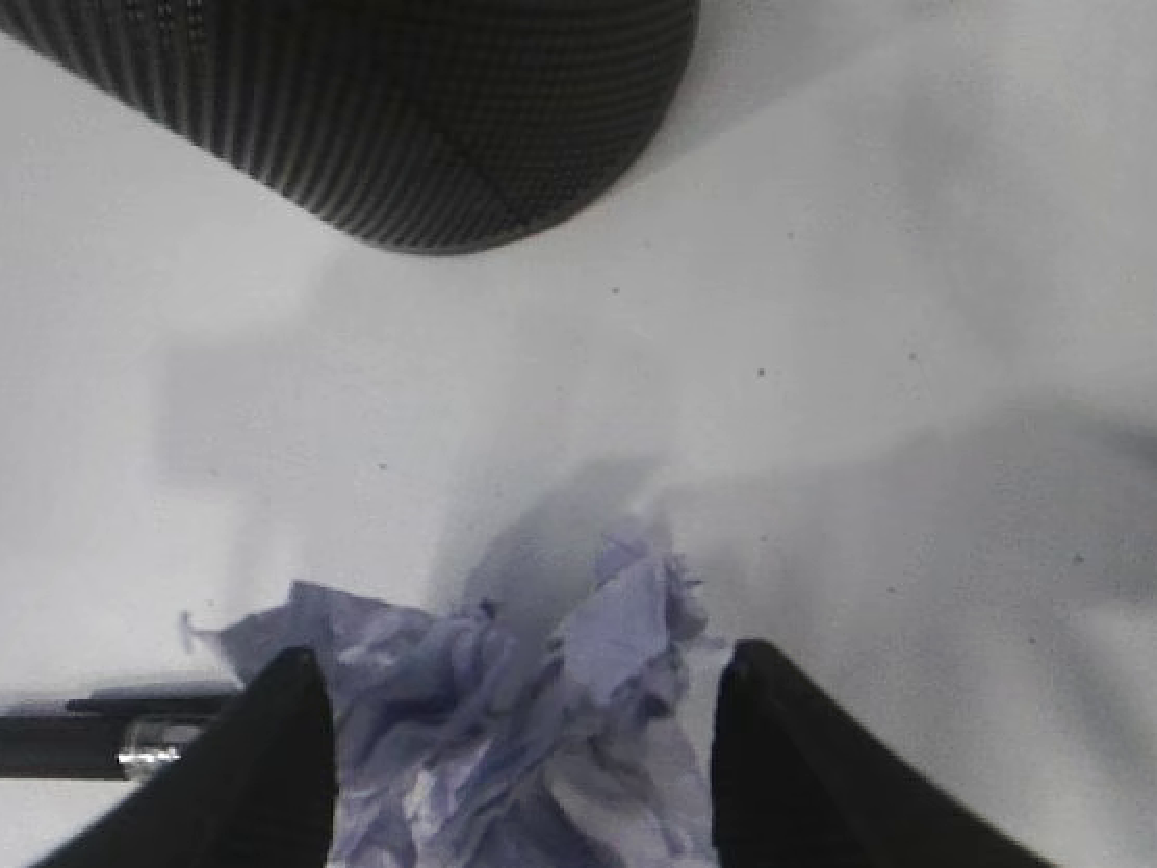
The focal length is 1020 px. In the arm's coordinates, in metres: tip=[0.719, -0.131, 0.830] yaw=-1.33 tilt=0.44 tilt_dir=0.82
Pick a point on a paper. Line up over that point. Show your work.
Paper: pixel (521, 835)
Going straight down, the gripper lands at: (572, 604)
Offset right in the image: about -0.002 m
Offset up in the image: about -0.026 m
Image right, in the arm's axes = (cos(yaw), sin(yaw)) = (cos(-1.33), sin(-1.33)) = (0.238, -0.971)
Image up, in the arm's axes = (-sin(yaw), cos(yaw)) = (0.971, 0.238)
Move = offset right * image right + offset up * image up = -0.002 * (0.238, -0.971) + (-0.026) * (0.971, 0.238) = (-0.026, -0.004) m
New position = tip + move = (0.719, -0.131) + (-0.026, -0.004) = (0.693, -0.135) m
Length of the move = sqrt((-0.026)^2 + (-0.004)^2) = 0.026 m
Lined up already (within 0.02 m)? 0.026 >= 0.02, so no
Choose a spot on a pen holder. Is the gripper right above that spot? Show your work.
Pen holder: pixel (377, 107)
Going straight down, the gripper lands at: (572, 604)
Offset right in the image: about -0.010 m
Offset up in the image: about 0.062 m
Image right, in the arm's axes = (cos(yaw), sin(yaw)) = (cos(-1.33), sin(-1.33)) = (0.238, -0.971)
Image up, in the arm's axes = (-sin(yaw), cos(yaw)) = (0.971, 0.238)
Move = offset right * image right + offset up * image up = -0.010 * (0.238, -0.971) + 0.062 * (0.971, 0.238) = (0.058, 0.024) m
New position = tip + move = (0.719, -0.131) + (0.058, 0.024) = (0.777, -0.107) m
Length of the move = sqrt(0.058^2 + 0.024^2) = 0.063 m
Lined up (within 0.02 m)? 0.063 >= 0.02, so no
